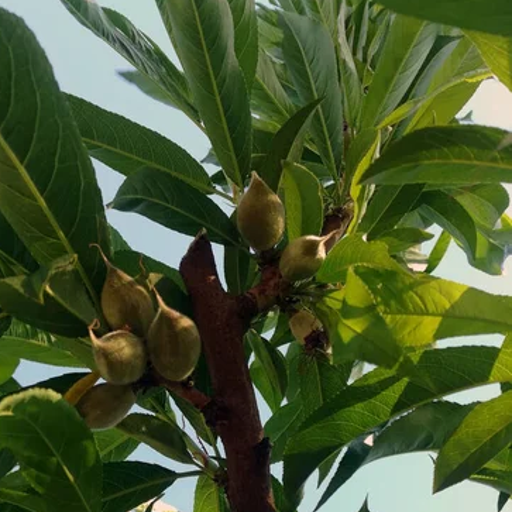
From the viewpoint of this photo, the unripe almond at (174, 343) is 412 mm away.
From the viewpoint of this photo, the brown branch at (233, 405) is 449 mm away.
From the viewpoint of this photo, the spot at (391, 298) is 382 mm away.
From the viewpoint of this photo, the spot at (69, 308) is 412 mm away.
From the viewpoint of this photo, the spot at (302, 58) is 526 mm away.
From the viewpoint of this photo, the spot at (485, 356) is 406 mm away.
